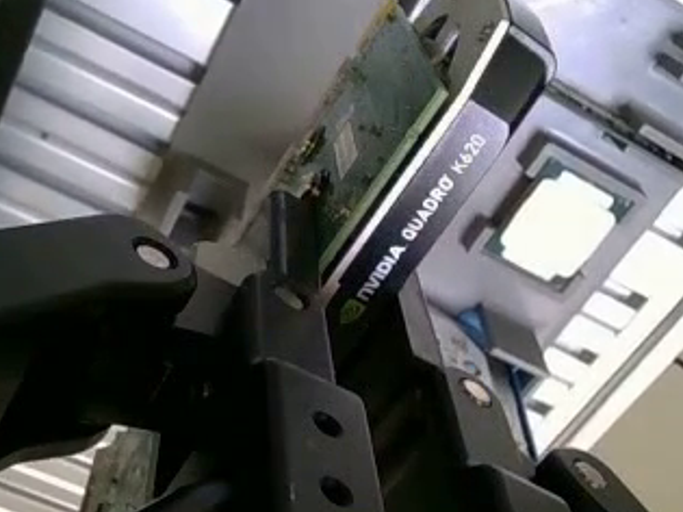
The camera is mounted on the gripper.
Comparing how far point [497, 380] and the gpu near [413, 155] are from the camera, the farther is point [497, 380].
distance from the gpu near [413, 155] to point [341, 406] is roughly 4.9 cm
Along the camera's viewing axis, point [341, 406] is 9.5 cm out.
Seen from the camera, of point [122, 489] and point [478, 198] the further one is point [478, 198].
